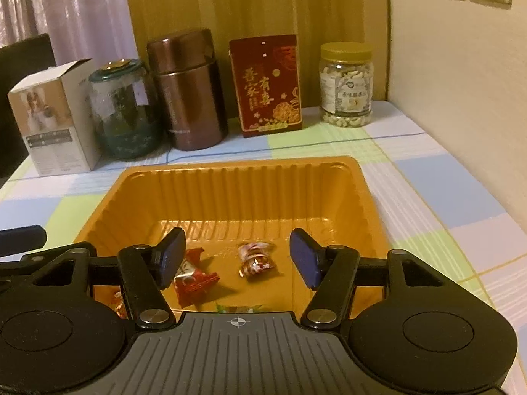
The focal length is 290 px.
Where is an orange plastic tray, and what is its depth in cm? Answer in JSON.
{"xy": [238, 164], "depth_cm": 30.3}
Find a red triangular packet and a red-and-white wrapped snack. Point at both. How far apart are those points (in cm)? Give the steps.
Red triangular packet: pixel (195, 277), depth ≈ 22.4 cm
Red-and-white wrapped snack: pixel (253, 256), depth ≈ 25.4 cm
Gap in the image plane ≈ 5.1 cm
Depth gap = 25.4 − 22.4 = 3.0 cm
Distance = √(gap in the image plane² + depth gap²) = √(5.1² + 3.0²) = 5.9 cm
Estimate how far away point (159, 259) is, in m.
0.096
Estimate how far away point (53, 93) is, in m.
0.378
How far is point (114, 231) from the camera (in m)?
0.275
